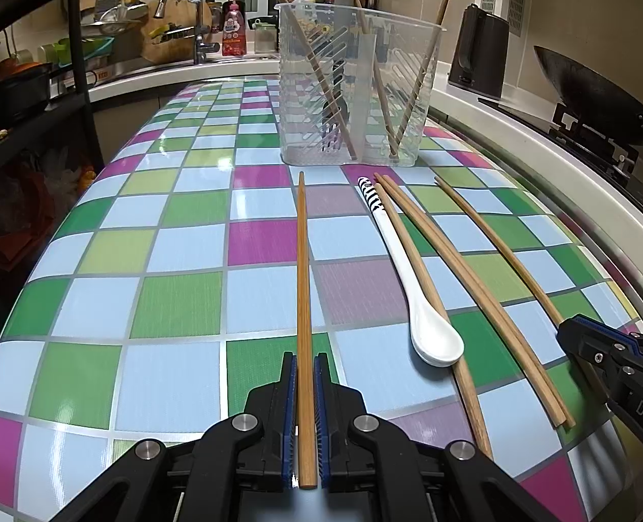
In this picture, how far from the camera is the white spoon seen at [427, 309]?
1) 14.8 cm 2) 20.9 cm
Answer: 1) 14.8 cm
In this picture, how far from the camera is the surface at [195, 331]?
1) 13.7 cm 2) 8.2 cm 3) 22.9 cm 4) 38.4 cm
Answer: 1) 13.7 cm
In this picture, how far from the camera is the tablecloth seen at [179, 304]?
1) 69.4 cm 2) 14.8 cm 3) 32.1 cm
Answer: 2) 14.8 cm
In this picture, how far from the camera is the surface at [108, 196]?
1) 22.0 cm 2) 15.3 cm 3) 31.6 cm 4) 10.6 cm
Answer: 1) 22.0 cm
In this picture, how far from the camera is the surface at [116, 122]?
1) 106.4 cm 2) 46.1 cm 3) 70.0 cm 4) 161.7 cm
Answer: 3) 70.0 cm
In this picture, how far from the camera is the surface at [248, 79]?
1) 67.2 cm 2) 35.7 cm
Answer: 1) 67.2 cm
